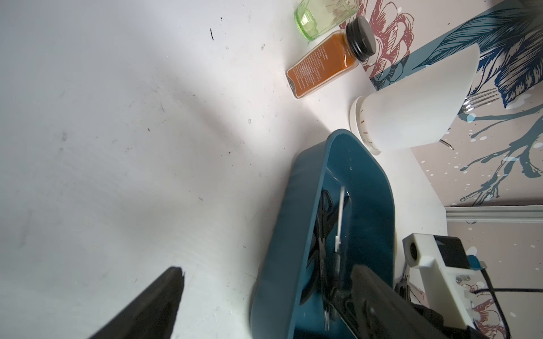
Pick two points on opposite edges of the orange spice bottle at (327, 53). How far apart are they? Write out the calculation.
Actual size ≈ 4.4 cm
Edges: (320, 42), (341, 74)
Size in the image = sqrt((341 - 320)^2 + (74 - 42)^2) = 38 px
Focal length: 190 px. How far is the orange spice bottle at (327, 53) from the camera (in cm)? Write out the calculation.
Distance from the camera = focal length * actual size / size in the image = 190 * 4.4 / 38 = 22.0 cm
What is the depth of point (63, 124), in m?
0.127
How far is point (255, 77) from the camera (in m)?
0.241
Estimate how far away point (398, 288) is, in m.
0.374
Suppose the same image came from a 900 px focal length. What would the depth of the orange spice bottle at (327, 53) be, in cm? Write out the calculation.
Distance from the camera = focal length * actual size / size in the image = 900 * 4.4 / 38 = 104.2 cm
